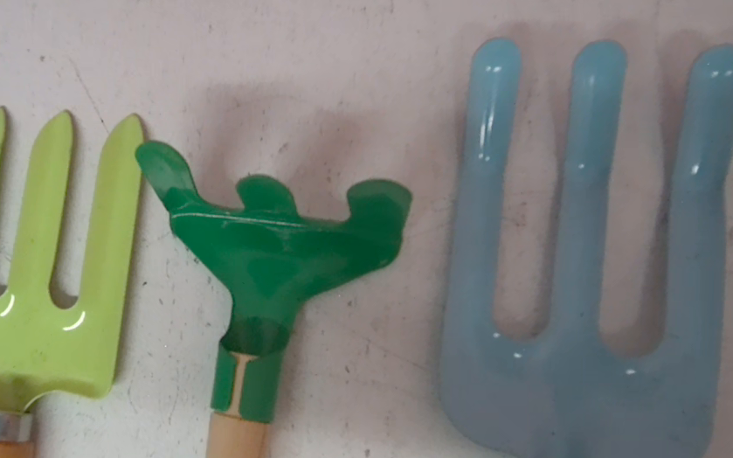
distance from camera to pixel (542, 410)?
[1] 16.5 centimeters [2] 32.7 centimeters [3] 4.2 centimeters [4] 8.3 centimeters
[1]
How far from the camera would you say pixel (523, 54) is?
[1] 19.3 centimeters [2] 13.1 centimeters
[1]
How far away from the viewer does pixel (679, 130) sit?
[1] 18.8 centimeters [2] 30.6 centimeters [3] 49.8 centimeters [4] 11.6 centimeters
[1]
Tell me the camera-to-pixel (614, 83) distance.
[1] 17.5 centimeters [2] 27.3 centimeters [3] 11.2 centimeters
[1]
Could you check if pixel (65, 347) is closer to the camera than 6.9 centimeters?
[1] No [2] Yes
[1]
